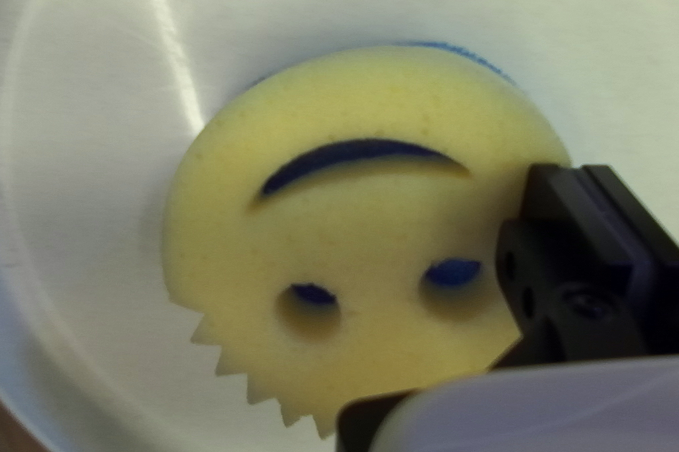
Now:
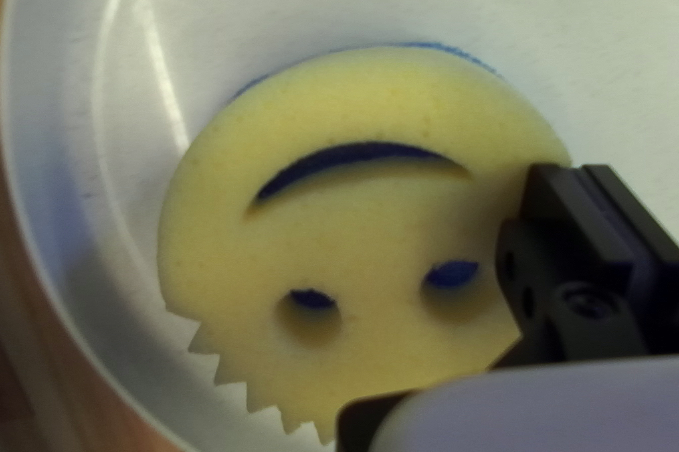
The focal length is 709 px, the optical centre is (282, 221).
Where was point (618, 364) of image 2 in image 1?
on the gripper
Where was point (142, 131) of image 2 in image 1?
[52, 208]
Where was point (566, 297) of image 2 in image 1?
on the gripper
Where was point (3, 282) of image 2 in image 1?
out of view
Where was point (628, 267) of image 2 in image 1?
on the gripper
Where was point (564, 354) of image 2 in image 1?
on the gripper
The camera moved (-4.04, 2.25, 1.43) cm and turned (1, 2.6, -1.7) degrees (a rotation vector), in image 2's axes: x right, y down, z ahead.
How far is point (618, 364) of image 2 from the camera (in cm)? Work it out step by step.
Match in image 1: it moves with the camera, so can't triangulate
Depth by eye ≈ 8.0 cm
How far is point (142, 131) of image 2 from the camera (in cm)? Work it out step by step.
Match in image 1: (52, 208)
Lens distortion: small
Without the rotation = (52, 208) rotated by (-1, -2.6, 1.7) degrees = (16, 213)
Parallax in x = 16 - 142 = -126 px
Pixels from centre = 16 - 282 = -266 px
Depth = (focal length · move right - pixels from centre · move ahead) / parallax = (709 · (-4.04) - (-266) · 1.43) / (-126) = (-2864.36 - (-380.38)) / (-126) = -2483.98 / (-126) = 19.7 cm
